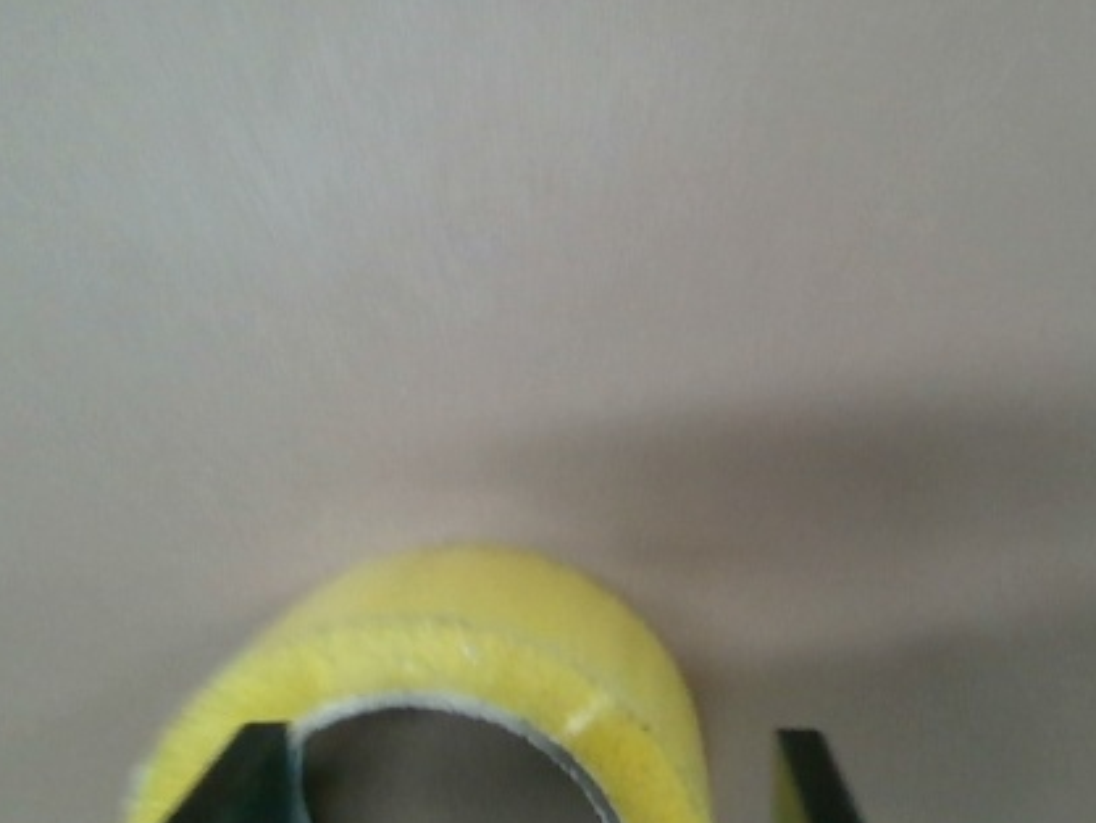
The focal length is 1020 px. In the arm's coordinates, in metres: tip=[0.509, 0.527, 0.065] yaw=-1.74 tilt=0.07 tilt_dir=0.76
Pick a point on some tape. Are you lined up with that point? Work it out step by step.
Tape: pixel (500, 637)
Going straight down, the gripper lands at: (541, 768)
Offset right in the picture ≈ -0.006 m
Offset up in the picture ≈ 0.022 m
Picture right, in the arm's axes = (cos(yaw), sin(yaw)) = (cos(-1.74), sin(-1.74)) = (-0.168, -0.986)
Picture up, in the arm's axes = (-sin(yaw), cos(yaw)) = (0.986, -0.168)
Move = offset right · picture right + offset up · picture up = -0.006 · (-0.168, -0.986) + 0.022 · (0.986, -0.168) = (0.023, 0.002) m
New position = tip + move = (0.509, 0.527) + (0.023, 0.002) = (0.532, 0.529) m
Length of the move = √(0.023² + 0.002²) = 0.023 m
Lined up (within 0.02 m)? 0.023 ≥ 0.02, so no
